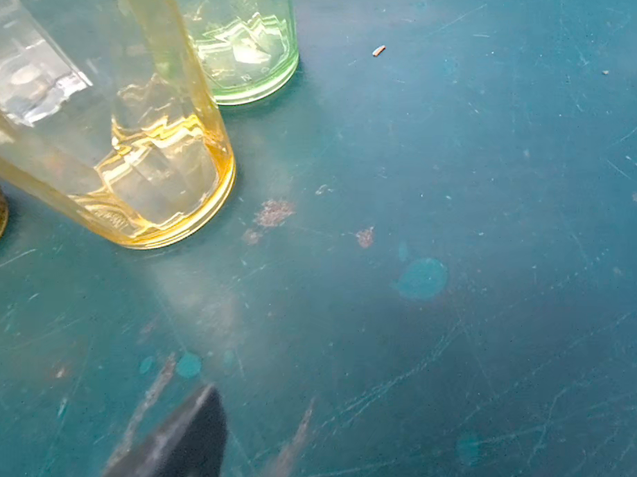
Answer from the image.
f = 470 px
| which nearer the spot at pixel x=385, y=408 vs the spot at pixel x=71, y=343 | the spot at pixel x=385, y=408 |
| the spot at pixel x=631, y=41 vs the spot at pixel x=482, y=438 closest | the spot at pixel x=482, y=438 |
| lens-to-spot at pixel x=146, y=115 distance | 16 centimetres |
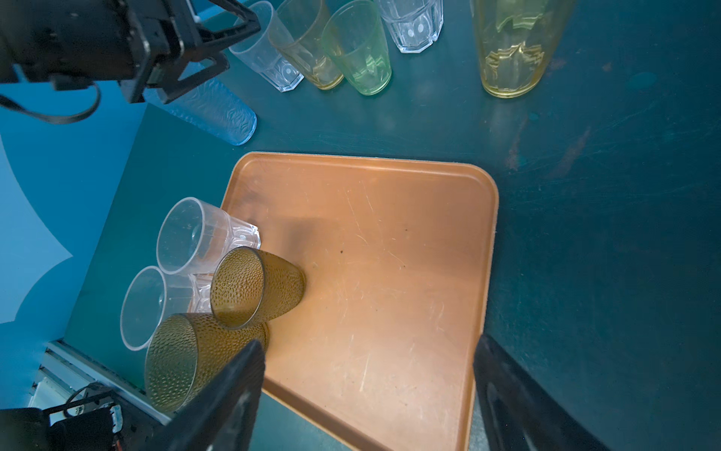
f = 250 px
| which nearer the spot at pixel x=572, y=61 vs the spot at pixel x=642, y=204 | the spot at pixel x=642, y=204 |
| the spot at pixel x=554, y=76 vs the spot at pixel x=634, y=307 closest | the spot at pixel x=634, y=307 |
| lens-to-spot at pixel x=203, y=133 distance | 50 centimetres |
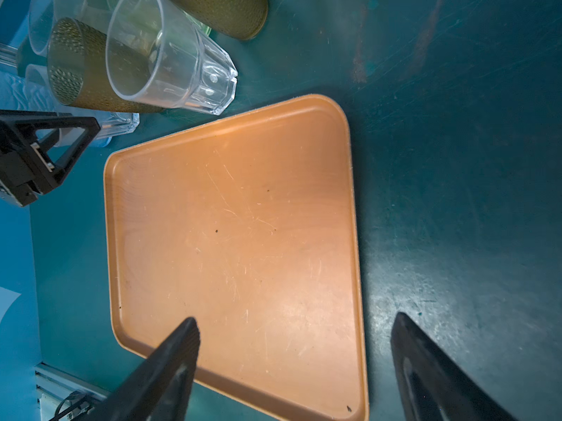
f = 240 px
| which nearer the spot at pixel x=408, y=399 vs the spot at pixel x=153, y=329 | the spot at pixel x=408, y=399 |
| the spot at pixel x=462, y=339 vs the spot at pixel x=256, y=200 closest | the spot at pixel x=462, y=339 |
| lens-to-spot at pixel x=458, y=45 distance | 15 centimetres |
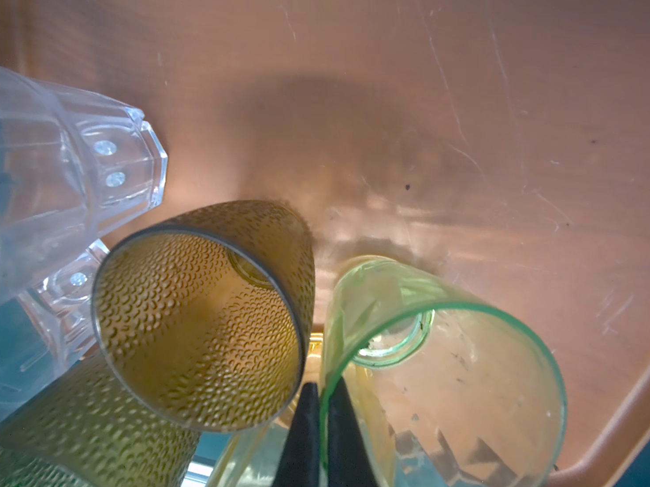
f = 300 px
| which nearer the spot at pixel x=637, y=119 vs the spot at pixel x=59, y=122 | the spot at pixel x=59, y=122 |
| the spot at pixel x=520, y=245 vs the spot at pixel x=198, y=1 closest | the spot at pixel x=198, y=1 |
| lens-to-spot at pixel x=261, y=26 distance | 13 centimetres |
